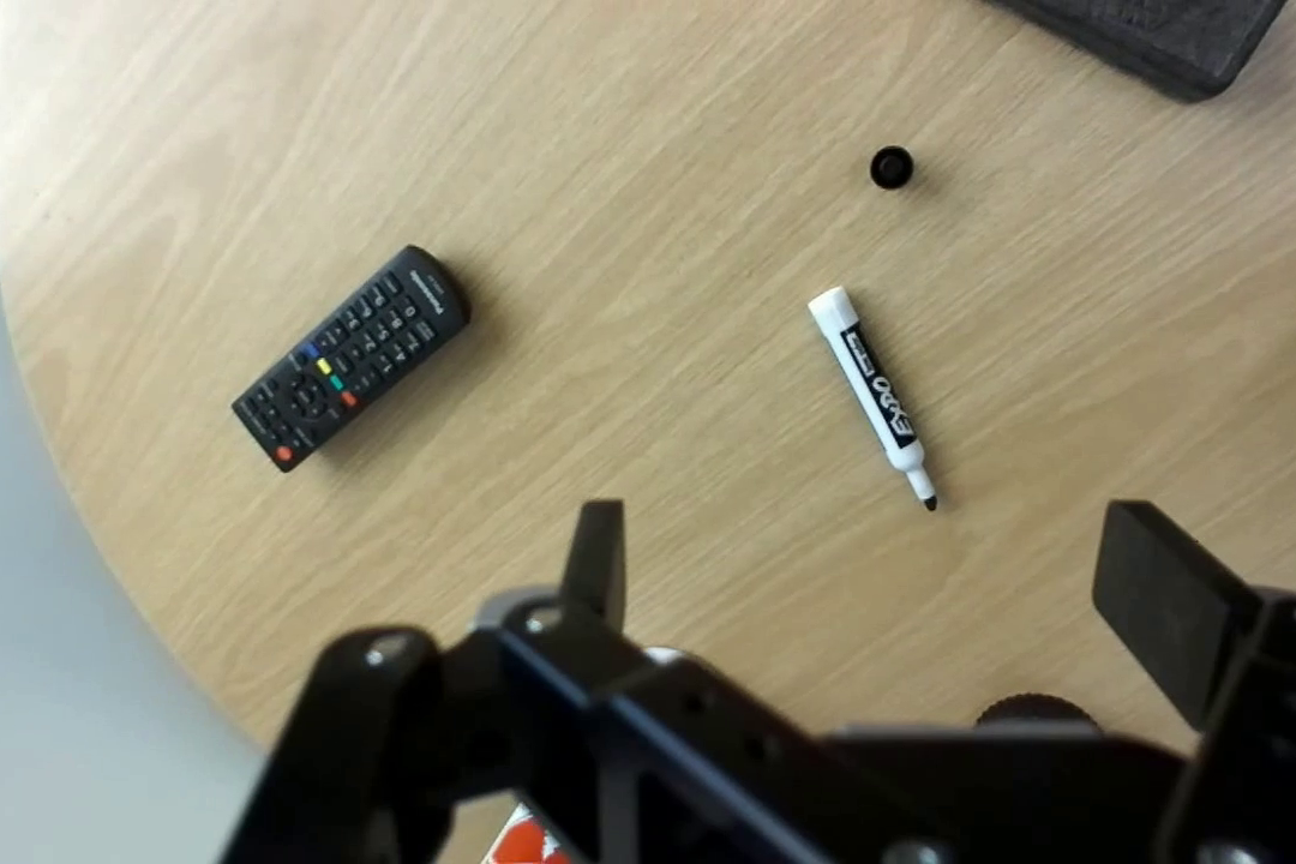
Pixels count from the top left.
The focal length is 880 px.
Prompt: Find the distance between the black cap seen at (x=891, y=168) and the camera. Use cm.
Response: Somewhere near 38 cm.

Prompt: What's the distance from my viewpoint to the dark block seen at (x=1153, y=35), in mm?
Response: 340 mm.

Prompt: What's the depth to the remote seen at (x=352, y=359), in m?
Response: That's 0.47 m.

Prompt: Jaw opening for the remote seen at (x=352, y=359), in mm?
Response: Around 50 mm across.

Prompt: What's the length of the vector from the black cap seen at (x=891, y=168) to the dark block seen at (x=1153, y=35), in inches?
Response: Best guess: 4 in.

